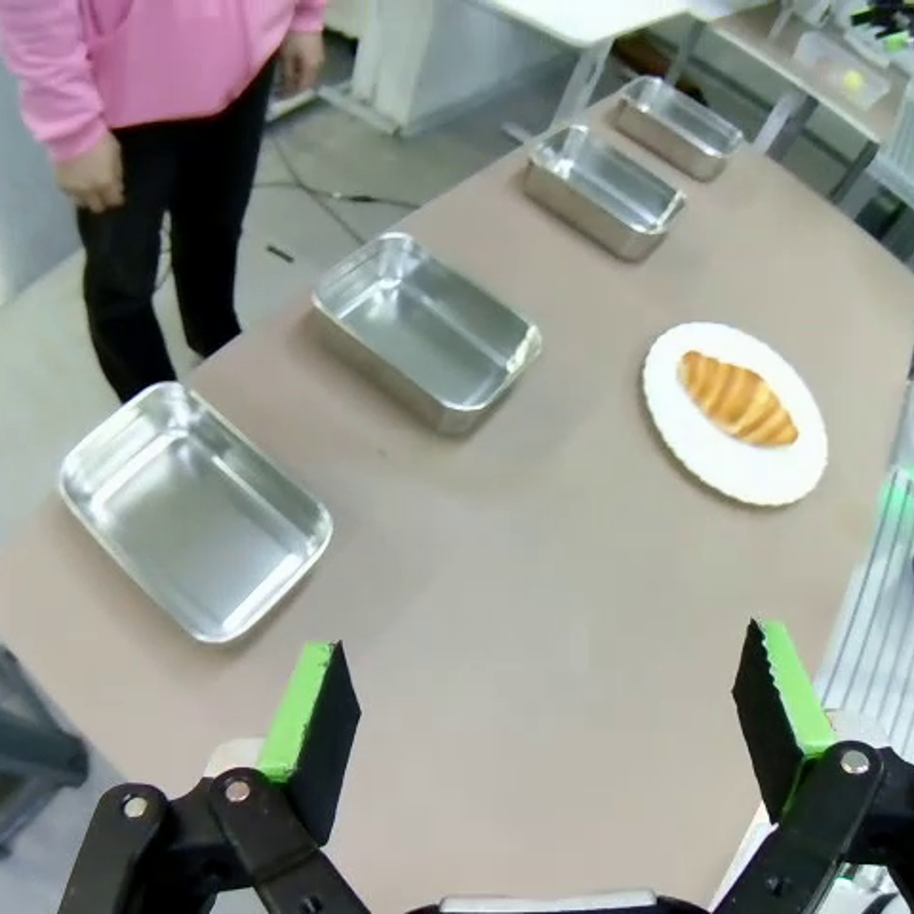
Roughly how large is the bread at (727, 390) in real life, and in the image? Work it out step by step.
Physical span ≈ 14.0 cm
Opposite edges: (687, 350), (781, 444)
Apparent span = √((781 − 687)² + (444 − 350)²) = 133 px
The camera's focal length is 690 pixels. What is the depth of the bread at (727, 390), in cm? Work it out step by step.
Distance from the camera = focal length × physical span ÷ apparent span = 690 × 14.0 ÷ 133 = 72.6 cm
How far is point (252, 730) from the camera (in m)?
0.426
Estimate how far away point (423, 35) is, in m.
1.803
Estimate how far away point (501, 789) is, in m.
0.455
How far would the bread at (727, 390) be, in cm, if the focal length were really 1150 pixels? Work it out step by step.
Distance from the camera = focal length × physical span ÷ apparent span = 1150 × 14.0 ÷ 133 = 121.1 cm
